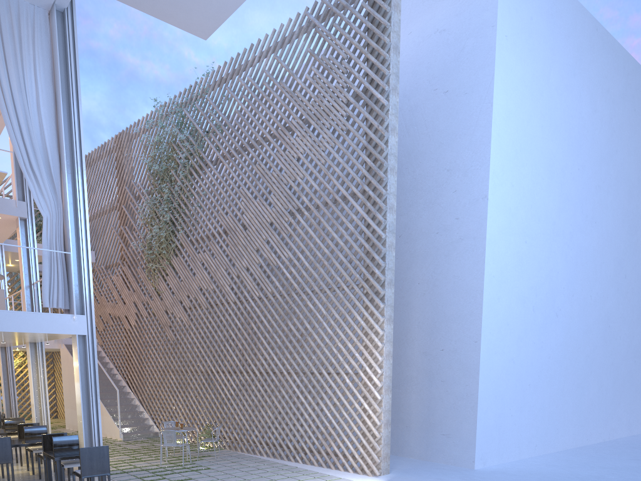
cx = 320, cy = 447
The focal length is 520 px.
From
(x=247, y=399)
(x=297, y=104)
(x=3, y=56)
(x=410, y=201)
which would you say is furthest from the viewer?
(x=247, y=399)

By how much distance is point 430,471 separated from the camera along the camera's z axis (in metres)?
4.85

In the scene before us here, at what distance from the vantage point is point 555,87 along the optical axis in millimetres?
5097

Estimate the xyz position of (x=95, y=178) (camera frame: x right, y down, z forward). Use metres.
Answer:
(-3.38, -4.05, 7.74)

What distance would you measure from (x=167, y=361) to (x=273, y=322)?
225cm

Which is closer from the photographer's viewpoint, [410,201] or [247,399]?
[410,201]

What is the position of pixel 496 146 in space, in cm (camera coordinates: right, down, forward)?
(156, -268, 458)

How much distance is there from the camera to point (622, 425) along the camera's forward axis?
23.8 feet

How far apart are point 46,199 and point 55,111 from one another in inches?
28.5

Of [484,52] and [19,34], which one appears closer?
[19,34]

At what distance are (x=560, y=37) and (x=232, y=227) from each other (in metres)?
3.72

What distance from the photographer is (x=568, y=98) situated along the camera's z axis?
5.28 meters

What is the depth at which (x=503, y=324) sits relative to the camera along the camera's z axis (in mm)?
5001

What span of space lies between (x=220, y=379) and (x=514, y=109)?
396cm

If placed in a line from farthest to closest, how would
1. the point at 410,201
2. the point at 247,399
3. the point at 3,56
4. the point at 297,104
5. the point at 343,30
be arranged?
the point at 247,399 > the point at 410,201 > the point at 297,104 > the point at 343,30 > the point at 3,56

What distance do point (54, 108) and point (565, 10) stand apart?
192 inches

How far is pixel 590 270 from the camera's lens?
6.06m

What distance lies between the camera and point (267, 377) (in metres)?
5.45

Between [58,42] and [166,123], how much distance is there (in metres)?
2.37

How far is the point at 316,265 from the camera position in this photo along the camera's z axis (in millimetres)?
4798

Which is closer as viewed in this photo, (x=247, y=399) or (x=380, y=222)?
(x=380, y=222)

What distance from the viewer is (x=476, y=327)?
15.8 feet

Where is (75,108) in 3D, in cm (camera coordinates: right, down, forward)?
(-198, -274, 416)
